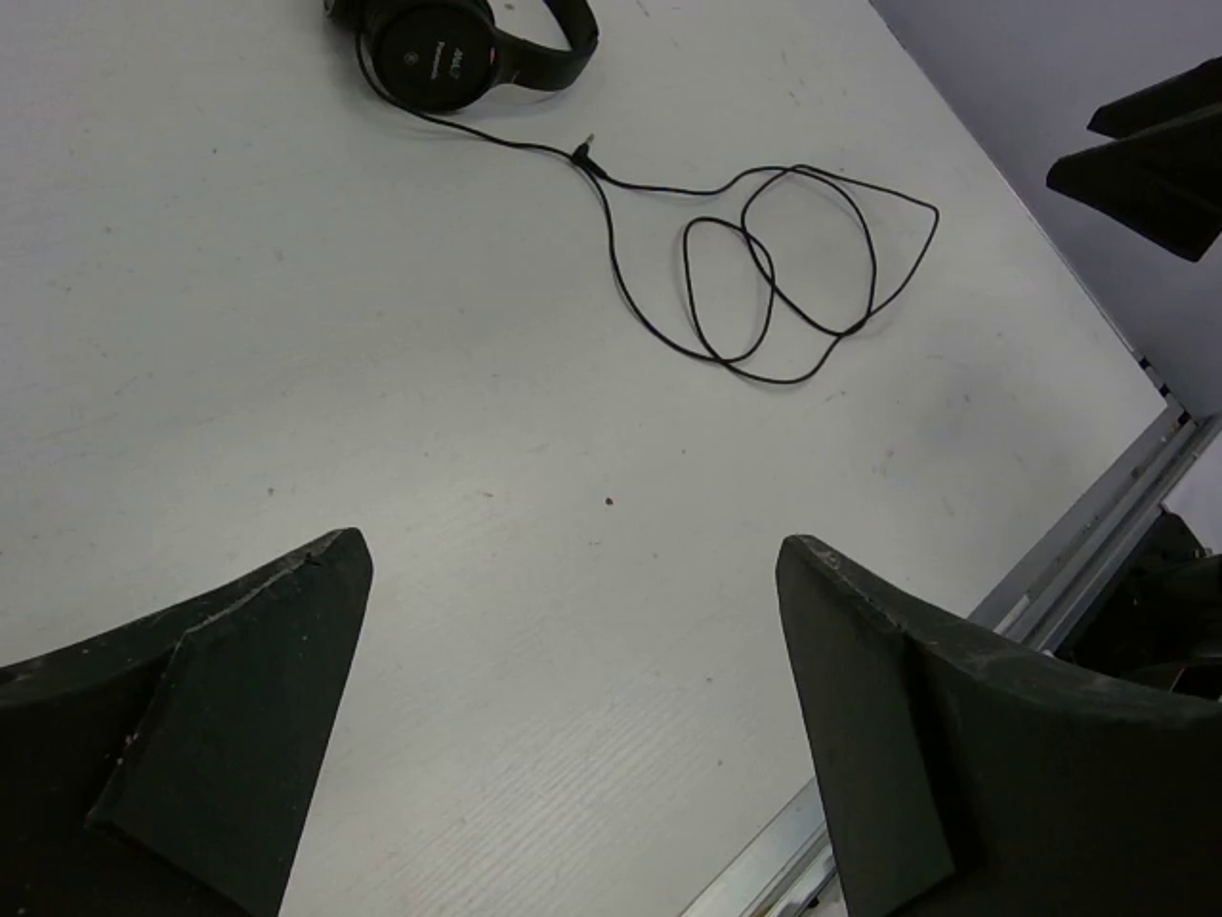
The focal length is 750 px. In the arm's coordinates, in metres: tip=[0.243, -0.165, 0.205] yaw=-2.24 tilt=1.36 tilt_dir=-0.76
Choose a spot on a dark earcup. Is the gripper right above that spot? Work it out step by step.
Dark earcup: at (430, 46)
Spot straight below the gripper: (396, 693)
Error right in the picture ≈ -0.032 m, after correcting for the viewing angle (in raw pixels, the point is right of the landing spot)
Error up in the picture ≈ 0.308 m
Picture right, in the arm's axes = (cos(yaw), sin(yaw)) = (cos(-2.24), sin(-2.24)) = (-0.620, -0.784)
Picture up, in the arm's axes = (-sin(yaw), cos(yaw)) = (0.784, -0.620)
Move = error right × picture right + error up × picture up = -0.032 × (-0.620, -0.784) + 0.308 × (0.784, -0.620) = (0.261, -0.166) m
Goal = tip + move = (0.243, -0.165) + (0.261, -0.166) = (0.504, -0.331) m
Distance to move = √(0.261² + (-0.166)²) = 0.309 m
Lined up (within 0.02 m)? 0.309 ≥ 0.02, so no
